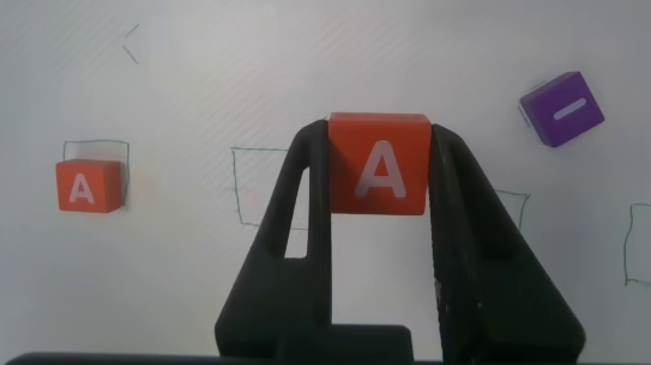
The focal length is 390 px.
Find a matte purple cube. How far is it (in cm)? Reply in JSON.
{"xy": [561, 108], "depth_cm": 20.0}
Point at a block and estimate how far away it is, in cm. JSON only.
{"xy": [88, 177], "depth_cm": 22.5}
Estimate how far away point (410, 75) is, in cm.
21.8
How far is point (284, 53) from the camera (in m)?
0.221
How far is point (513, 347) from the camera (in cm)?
6.1
